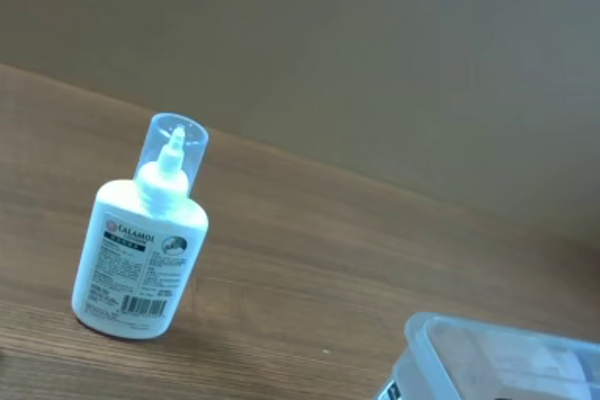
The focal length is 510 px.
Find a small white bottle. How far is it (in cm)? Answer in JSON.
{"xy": [148, 229], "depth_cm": 26.5}
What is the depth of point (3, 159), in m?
0.411
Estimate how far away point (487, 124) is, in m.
0.640
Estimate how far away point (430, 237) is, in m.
0.598
